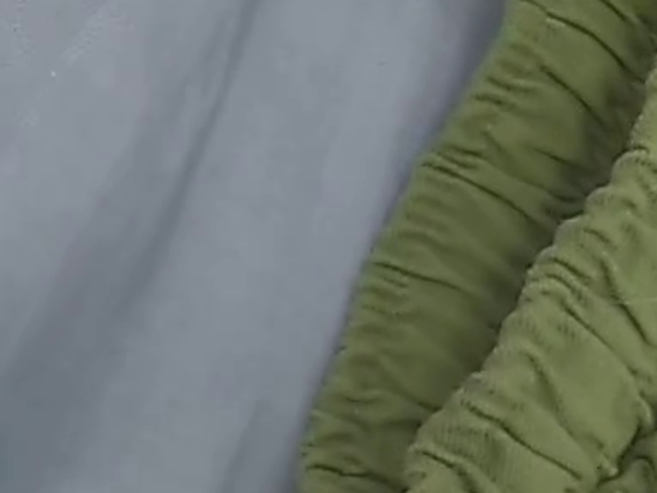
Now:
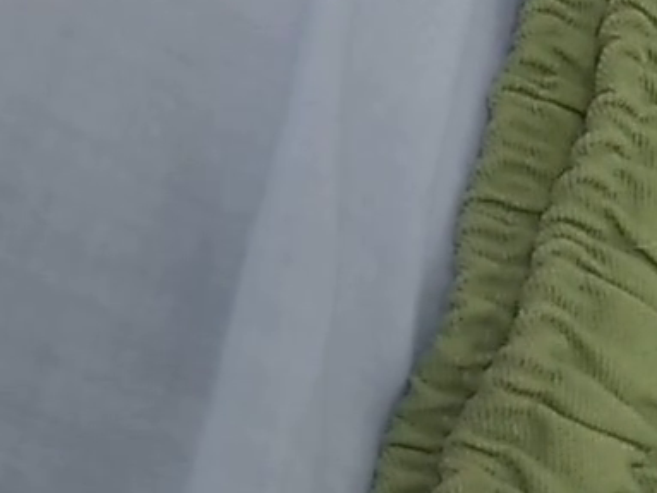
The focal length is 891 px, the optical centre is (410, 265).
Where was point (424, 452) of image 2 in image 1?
moved
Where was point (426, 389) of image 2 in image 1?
moved
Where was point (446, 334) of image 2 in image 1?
moved
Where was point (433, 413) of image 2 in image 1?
moved
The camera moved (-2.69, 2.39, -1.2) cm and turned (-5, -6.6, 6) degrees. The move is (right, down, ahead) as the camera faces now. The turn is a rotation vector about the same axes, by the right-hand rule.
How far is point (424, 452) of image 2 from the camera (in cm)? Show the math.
Same point in image 1: it moved, so can't triangulate
Estimated depth ≈ 9.1 cm
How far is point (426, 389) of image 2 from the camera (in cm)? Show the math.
Same point in image 1: it moved, so can't triangulate
Estimated depth ≈ 9.4 cm
